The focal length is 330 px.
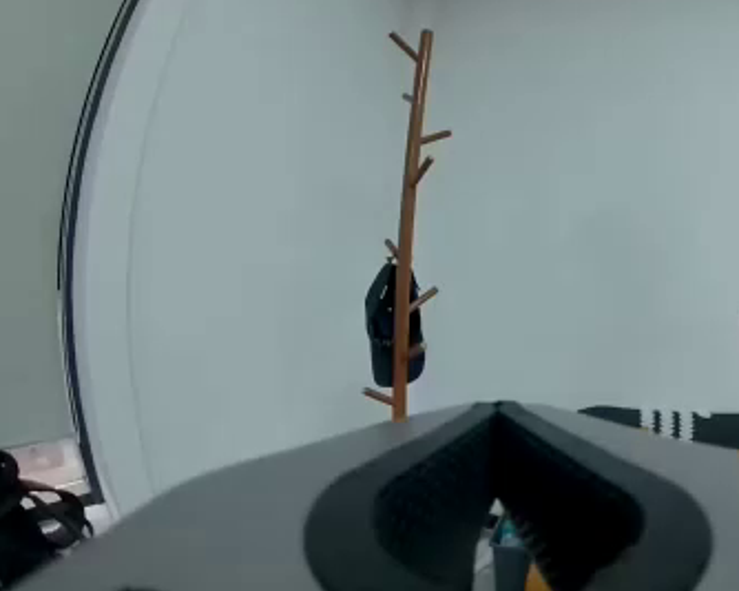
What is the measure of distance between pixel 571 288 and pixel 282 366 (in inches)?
37.95

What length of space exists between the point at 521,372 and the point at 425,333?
404mm

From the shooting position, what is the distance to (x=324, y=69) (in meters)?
1.048

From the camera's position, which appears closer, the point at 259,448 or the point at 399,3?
the point at 259,448

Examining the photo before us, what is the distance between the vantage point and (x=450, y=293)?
125.6cm

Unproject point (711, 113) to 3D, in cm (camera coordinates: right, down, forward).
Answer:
(107.8, -59.0, 59.9)

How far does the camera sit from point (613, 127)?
822 millimetres

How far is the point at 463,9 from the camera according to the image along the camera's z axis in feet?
3.745

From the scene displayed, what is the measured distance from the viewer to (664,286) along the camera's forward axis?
775 millimetres

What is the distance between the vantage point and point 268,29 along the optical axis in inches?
34.28

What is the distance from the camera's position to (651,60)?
2.291 feet

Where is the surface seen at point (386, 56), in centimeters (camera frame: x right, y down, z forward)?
(0.7, -102.7, 126.1)

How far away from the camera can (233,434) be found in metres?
0.955

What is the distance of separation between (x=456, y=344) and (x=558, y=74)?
3.672ft

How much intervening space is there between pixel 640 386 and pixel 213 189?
4.581 ft

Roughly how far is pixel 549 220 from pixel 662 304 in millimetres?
483

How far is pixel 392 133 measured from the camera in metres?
1.361

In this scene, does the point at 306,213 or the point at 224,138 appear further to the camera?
the point at 306,213

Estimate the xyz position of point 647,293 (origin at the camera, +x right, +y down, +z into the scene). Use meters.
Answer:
(0.861, 0.021, 0.813)

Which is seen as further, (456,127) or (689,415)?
(456,127)

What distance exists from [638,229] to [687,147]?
342 millimetres
